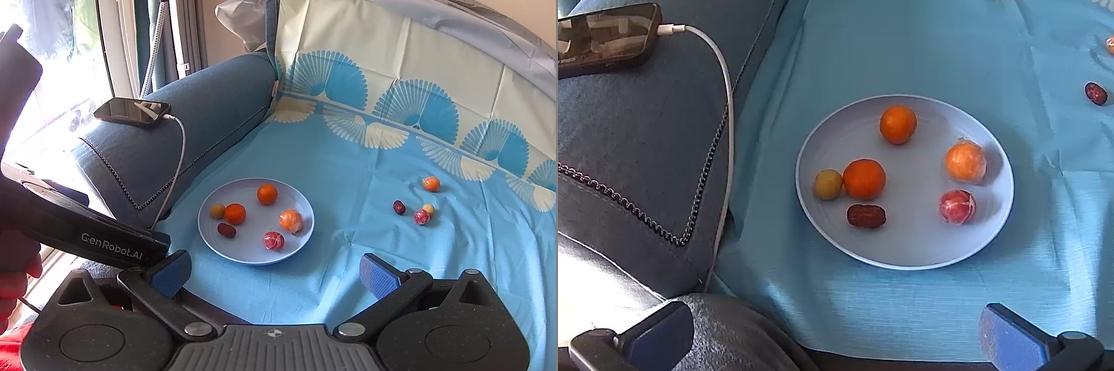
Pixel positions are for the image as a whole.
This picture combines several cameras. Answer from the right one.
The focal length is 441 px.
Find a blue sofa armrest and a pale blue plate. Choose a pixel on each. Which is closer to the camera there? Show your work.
Blue sofa armrest: pixel (646, 102), depth ~ 31.0 cm
Pale blue plate: pixel (852, 237), depth ~ 37.9 cm
Depths: 31.0 < 37.9
Closer to the camera: blue sofa armrest
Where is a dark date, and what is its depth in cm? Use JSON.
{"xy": [1096, 93], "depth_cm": 46.3}
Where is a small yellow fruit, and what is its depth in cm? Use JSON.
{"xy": [827, 184], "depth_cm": 39.4}
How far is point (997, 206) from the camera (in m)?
0.381
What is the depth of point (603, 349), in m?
0.085
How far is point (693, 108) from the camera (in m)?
0.353
